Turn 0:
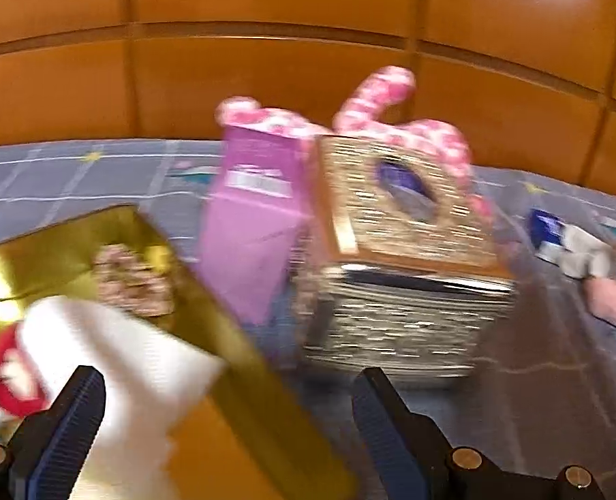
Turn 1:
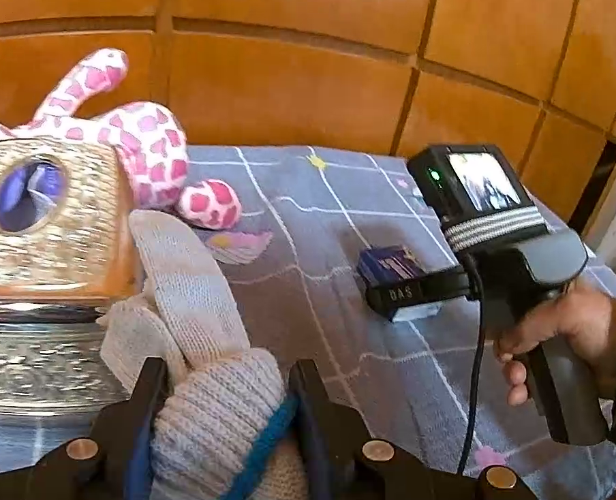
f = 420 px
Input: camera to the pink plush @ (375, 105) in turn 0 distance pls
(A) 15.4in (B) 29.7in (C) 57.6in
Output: A
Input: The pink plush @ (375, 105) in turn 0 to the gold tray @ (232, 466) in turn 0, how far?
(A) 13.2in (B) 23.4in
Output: A
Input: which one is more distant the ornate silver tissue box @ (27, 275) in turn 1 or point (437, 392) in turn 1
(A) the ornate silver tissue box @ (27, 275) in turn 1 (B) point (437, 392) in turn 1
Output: B
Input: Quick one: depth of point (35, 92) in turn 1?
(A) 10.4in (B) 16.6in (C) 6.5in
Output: B
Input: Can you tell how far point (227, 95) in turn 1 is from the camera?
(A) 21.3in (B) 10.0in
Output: A
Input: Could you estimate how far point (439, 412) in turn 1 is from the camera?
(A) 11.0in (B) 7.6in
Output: A
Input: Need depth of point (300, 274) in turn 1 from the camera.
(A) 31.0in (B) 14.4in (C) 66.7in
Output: B
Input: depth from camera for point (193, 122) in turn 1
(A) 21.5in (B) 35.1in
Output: A
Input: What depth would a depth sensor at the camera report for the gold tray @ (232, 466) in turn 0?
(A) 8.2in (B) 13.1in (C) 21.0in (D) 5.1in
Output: A
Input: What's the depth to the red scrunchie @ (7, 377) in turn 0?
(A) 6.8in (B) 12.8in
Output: A
